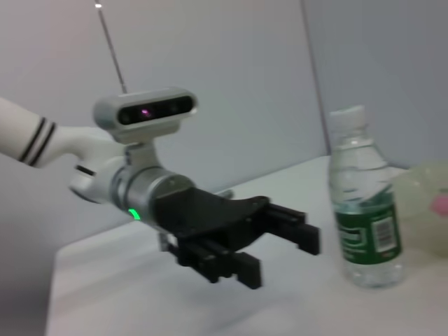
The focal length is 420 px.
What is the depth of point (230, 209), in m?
0.363
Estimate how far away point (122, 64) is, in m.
0.795
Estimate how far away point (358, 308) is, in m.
0.400
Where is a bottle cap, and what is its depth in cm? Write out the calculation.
Location: (348, 119)
Edge pixels: (331, 123), (365, 115)
Size in the image = √((365 − 331)² + (123 − 115)²) = 35 px
Physical size ≈ 3.1 cm
Depth = focal length × physical size ÷ size in the image = 420 × 3.1 ÷ 35 = 37.2 cm
